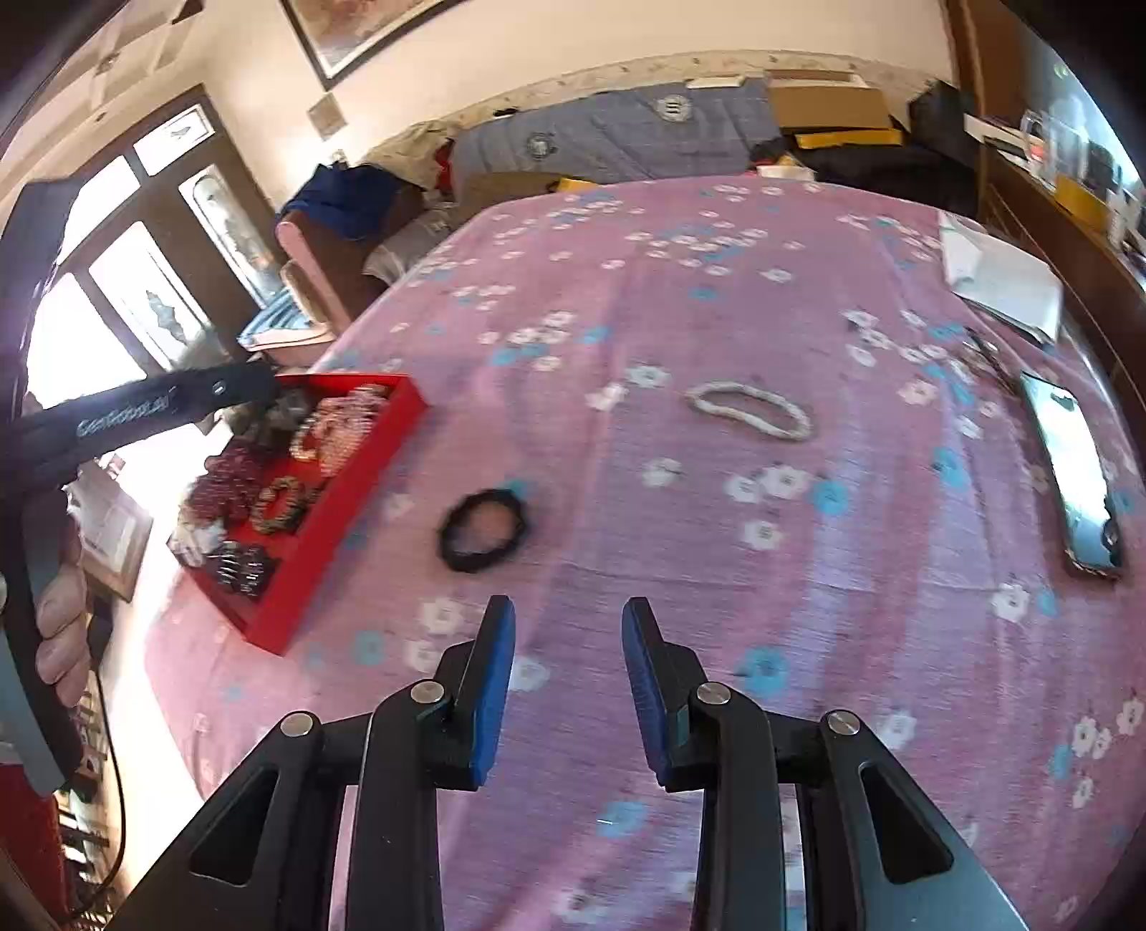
What's the grasp width for the black scrunchie? Tell me briefly. -> I'd put it at 5.9 centimeters.
If you stretched a string from the purple flowered cover at pixel 877,567 straight to the black scrunchie at pixel 495,495, how long would it be? Tell me briefly. -> The distance is about 21.6 centimeters.
Find the depth of the red tray. Tell me briefly. -> Roughly 23.5 centimeters.
From this vantage point, how far off is the black scrunchie? Tell me briefly. -> 26.3 centimeters.
